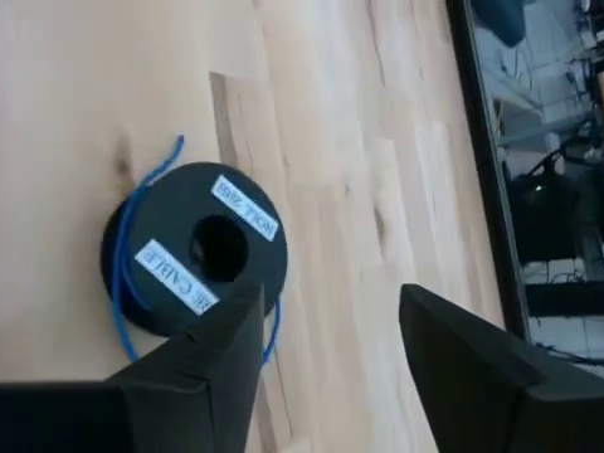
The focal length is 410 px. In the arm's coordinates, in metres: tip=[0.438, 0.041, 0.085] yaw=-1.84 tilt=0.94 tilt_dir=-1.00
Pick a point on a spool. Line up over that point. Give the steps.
Spool: pixel (206, 237)
Spot straight below the gripper: (174, 316)
Error right in the image ≈ -0.005 m (measured in the arm's xy plane; from this camera angle, the point appears right of the landing spot)
Error up in the image ≈ 0.029 m
Image right, in the arm's axes = (cos(yaw), sin(yaw)) = (cos(-1.84), sin(-1.84)) = (-0.266, -0.964)
Image up, in the arm's axes = (-sin(yaw), cos(yaw)) = (0.964, -0.266)
Move = error right × image right + error up × image up = -0.005 × (-0.266, -0.964) + 0.029 × (0.964, -0.266) = (0.029, -0.003) m
Target = tip + move = (0.438, 0.041) + (0.029, -0.003) = (0.467, 0.038) m
Distance to move = √(0.029² + (-0.003)²) = 0.029 m
Already lined up (within 0.02 m)? 0.029 ≥ 0.02, so no
